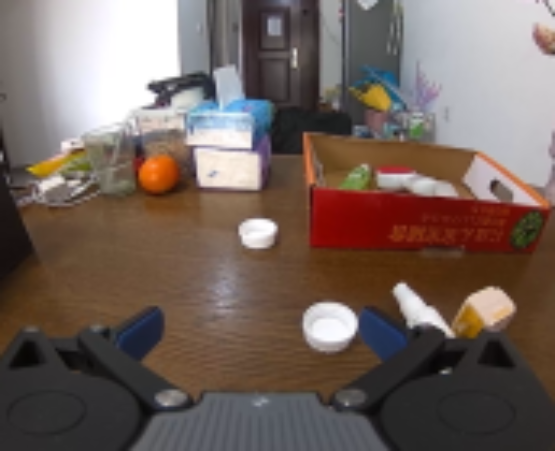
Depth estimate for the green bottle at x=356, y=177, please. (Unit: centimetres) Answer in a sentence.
The distance between the lens and the green bottle at x=356, y=177 is 42.3 cm.

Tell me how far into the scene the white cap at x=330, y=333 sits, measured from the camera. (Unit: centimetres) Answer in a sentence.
Seen from the camera, the white cap at x=330, y=333 lies at a depth of 21.7 cm.

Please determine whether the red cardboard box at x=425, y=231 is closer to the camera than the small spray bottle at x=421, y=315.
No.

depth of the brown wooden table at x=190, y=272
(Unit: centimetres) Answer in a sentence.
Along the camera's viewing axis, the brown wooden table at x=190, y=272 is 29.2 cm out.

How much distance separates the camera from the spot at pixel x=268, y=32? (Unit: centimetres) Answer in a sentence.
The picture puts the spot at pixel x=268, y=32 at a depth of 394.0 cm.

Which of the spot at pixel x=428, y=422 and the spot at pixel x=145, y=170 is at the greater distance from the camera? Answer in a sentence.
Out of the spot at pixel x=428, y=422 and the spot at pixel x=145, y=170, the one further from the camera is the spot at pixel x=145, y=170.

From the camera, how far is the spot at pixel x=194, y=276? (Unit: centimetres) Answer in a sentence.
The estimated depth of the spot at pixel x=194, y=276 from the camera is 28.7 cm.

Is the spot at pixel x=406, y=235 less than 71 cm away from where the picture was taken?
Yes.

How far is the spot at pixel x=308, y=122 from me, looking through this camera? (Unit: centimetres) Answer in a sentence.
The spot at pixel x=308, y=122 is at a depth of 168.9 cm.

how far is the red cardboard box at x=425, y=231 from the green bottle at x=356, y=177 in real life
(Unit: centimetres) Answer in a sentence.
As the crow flies, the green bottle at x=356, y=177 to the red cardboard box at x=425, y=231 is 14.7 cm.

